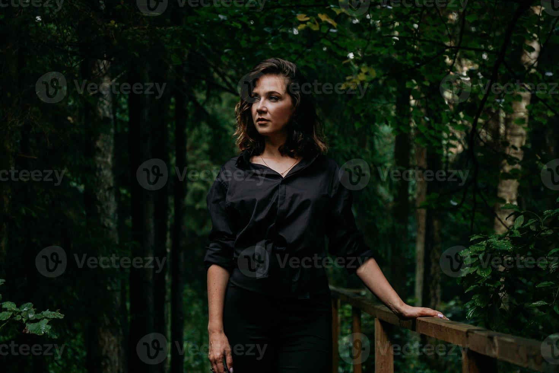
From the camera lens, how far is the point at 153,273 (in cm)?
797

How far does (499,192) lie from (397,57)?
3.63 meters

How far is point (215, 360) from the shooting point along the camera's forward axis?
2.27 meters

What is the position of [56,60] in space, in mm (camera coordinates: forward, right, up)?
(3957, -1695, 955)

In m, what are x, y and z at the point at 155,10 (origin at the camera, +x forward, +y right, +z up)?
(4.50, -1.07, 1.52)

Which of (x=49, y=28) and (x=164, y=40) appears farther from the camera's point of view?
(x=164, y=40)

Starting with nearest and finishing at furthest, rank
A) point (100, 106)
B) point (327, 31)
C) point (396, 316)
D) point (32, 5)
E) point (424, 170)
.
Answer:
point (396, 316), point (32, 5), point (327, 31), point (100, 106), point (424, 170)

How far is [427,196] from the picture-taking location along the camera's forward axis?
5.00 meters

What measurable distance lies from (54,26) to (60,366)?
2.87 meters

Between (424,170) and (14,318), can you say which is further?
(424,170)

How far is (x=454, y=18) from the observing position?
933 centimetres

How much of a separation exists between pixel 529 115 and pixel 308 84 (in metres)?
3.39

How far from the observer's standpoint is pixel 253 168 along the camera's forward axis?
2498 mm

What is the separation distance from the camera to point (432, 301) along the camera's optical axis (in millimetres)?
9758

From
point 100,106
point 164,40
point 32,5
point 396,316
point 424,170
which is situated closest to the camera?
point 396,316

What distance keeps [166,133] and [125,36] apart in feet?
14.7

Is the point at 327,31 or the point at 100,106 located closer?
the point at 327,31

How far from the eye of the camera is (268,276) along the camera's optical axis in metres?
2.25

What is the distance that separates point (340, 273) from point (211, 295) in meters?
10.7

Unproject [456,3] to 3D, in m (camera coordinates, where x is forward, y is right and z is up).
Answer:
(4.23, 1.44, 1.48)

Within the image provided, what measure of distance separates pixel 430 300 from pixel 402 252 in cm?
109

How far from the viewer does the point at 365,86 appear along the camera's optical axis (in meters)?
5.34

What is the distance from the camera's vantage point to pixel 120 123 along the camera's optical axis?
836 centimetres
